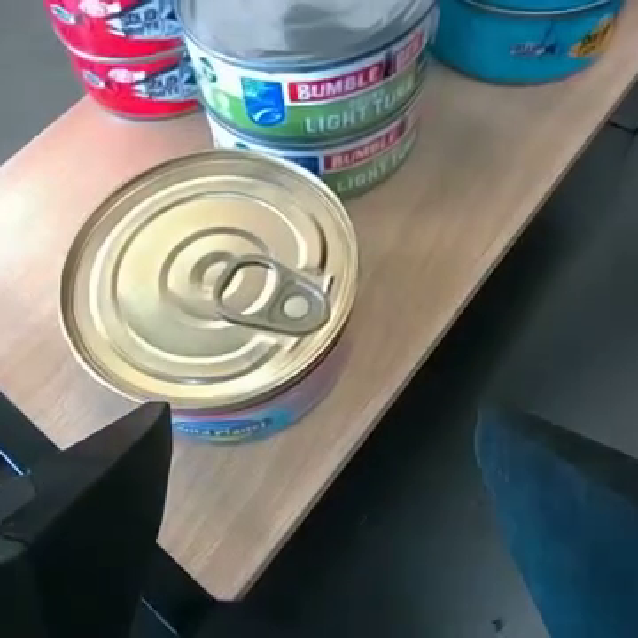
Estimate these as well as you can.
Which would a vertical shutter slit moving right-to-left across the frame expose last, the red-labelled can at [146, 87] or the gold pull-tab lid at [295, 312]?
(A) the red-labelled can (B) the gold pull-tab lid

A

When rendering a z-buffer whose values increase with distance from the camera, which has the larger value, the red-labelled can at [146, 87] or the gold pull-tab lid at [295, 312]?
(A) the red-labelled can (B) the gold pull-tab lid

A

Scanning upward from the bottom edge of the image, which of the gold pull-tab lid at [295, 312] or the red-labelled can at [146, 87] do you hit last?
(A) the gold pull-tab lid (B) the red-labelled can

B

Flicking between left and right images of a stereo camera here, which would appear to jump less: the gold pull-tab lid at [295, 312] or the red-labelled can at [146, 87]?
(A) the gold pull-tab lid (B) the red-labelled can

B

Zoomed in at the bottom of this image and scrolling up, which of the red-labelled can at [146, 87] or the gold pull-tab lid at [295, 312] comes into view first?
(A) the gold pull-tab lid (B) the red-labelled can

A

Is a rightward sweep from the image centre the one that risks meeting the red-labelled can at [146, 87]?
(A) yes (B) no

B

